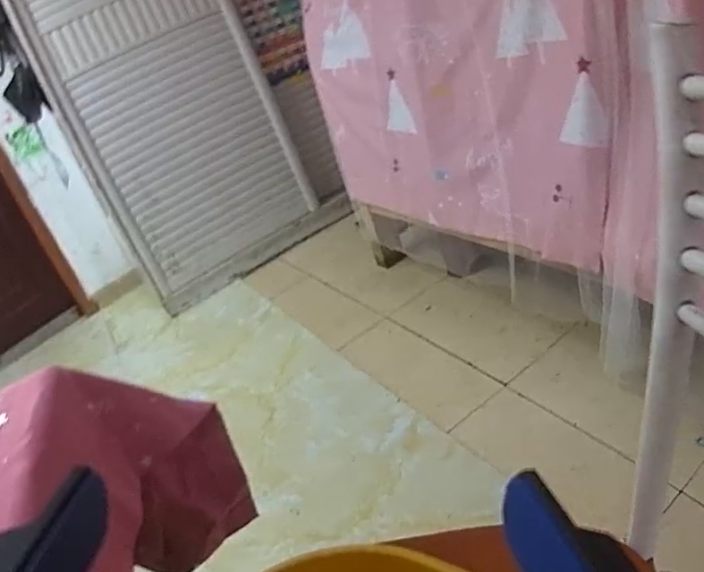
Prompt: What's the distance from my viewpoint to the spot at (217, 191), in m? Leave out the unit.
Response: 2.093

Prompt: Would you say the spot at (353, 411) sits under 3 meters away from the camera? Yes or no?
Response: Yes.

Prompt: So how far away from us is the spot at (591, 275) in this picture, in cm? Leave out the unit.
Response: 106.8

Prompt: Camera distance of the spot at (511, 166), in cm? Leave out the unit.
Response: 116.7

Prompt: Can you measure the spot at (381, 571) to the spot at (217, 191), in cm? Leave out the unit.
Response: 196.3

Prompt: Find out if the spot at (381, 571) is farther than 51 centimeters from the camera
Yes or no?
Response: No.

